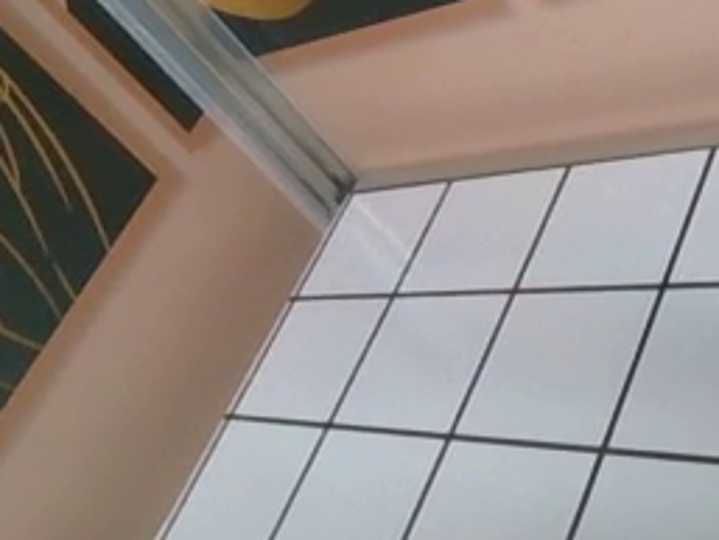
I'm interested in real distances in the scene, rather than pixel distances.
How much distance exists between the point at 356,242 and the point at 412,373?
6.20 inches

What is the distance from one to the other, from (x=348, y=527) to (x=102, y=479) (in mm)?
227

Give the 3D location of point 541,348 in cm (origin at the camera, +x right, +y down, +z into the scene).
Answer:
(10.0, 4.3, 60.9)

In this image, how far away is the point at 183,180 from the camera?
82.4cm

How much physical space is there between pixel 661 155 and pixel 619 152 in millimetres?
34

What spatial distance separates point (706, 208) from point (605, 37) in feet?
0.404

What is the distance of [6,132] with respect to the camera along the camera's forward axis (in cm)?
73.0

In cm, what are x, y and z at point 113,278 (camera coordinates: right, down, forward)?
(-17.3, 0.6, 77.8)

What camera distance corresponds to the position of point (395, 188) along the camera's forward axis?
81.6cm

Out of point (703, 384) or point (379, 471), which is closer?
point (703, 384)

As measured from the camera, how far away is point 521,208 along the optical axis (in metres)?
0.702

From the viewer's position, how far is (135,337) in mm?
787

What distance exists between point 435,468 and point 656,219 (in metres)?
0.186

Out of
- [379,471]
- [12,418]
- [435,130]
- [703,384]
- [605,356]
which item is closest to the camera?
[703,384]

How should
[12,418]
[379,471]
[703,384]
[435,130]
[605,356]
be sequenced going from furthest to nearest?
[435,130]
[12,418]
[379,471]
[605,356]
[703,384]

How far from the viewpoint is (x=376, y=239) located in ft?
2.566

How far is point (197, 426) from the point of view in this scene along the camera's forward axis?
2.541 ft

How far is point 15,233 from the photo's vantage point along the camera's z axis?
732 mm

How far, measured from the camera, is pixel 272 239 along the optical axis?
34.61 inches

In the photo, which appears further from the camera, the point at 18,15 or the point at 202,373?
the point at 202,373

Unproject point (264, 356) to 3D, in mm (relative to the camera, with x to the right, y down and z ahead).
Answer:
(-67, 61, 777)

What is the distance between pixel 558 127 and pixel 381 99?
13.9cm
